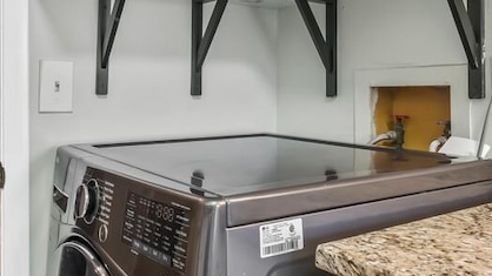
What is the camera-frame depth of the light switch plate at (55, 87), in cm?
137.2
